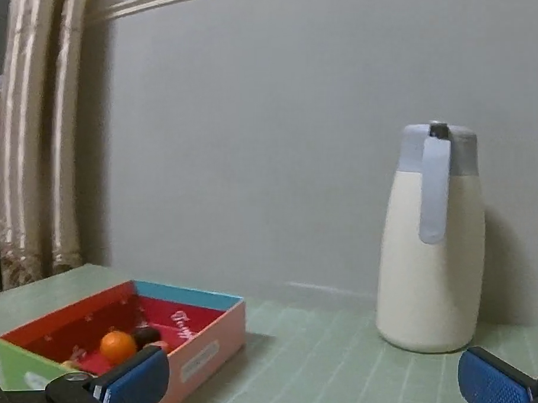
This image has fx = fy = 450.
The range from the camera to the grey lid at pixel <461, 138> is 18.7 in.
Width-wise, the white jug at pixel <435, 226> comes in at 4.7 in.
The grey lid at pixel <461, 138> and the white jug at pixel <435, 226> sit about 4.6 in from each other.
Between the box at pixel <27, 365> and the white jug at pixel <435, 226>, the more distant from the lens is the white jug.
